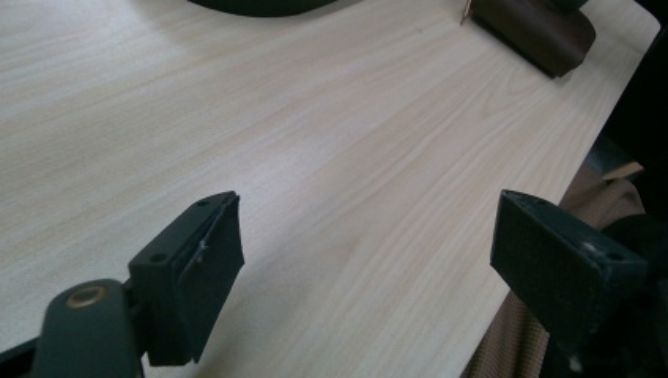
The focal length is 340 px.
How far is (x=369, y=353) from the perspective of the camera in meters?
0.14

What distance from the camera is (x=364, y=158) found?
0.18 metres

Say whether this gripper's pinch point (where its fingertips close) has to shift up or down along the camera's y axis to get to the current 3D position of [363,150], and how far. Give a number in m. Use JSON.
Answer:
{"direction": "up", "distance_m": 0.028}

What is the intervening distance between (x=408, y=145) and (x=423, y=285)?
80mm

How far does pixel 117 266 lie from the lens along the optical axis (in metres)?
0.12

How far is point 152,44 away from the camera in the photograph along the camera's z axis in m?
0.17

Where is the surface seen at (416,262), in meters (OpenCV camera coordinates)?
(0.039, 0.035, 0.162)

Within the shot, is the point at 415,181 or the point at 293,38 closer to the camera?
the point at 415,181

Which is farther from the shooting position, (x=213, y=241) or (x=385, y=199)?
(x=385, y=199)

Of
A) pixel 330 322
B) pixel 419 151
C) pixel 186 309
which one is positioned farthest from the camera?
pixel 419 151

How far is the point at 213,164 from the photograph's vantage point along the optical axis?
153 mm

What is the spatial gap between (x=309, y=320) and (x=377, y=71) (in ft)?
0.51

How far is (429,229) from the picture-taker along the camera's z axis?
0.569ft

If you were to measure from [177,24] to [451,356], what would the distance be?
0.21m

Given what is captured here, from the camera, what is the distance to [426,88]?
0.23m

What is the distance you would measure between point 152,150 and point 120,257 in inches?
1.87

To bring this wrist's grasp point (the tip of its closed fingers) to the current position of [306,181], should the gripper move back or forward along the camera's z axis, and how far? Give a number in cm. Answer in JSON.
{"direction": "forward", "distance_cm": 5.0}

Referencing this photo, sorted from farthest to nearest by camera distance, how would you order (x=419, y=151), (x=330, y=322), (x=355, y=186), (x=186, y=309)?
1. (x=419, y=151)
2. (x=355, y=186)
3. (x=330, y=322)
4. (x=186, y=309)

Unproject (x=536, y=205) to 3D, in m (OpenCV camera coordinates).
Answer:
(0.051, 0.004, 0.086)

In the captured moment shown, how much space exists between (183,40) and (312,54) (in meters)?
0.07

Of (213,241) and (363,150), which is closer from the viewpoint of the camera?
(213,241)

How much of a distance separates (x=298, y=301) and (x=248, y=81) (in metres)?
0.12

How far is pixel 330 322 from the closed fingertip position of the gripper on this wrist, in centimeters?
5.3

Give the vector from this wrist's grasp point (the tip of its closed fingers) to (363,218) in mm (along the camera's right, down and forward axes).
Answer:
(4, 6, 51)

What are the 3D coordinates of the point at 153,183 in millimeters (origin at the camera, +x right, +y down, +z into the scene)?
(-75, -2, 141)

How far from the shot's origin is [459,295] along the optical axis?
16.1cm

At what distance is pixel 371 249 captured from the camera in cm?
15.8
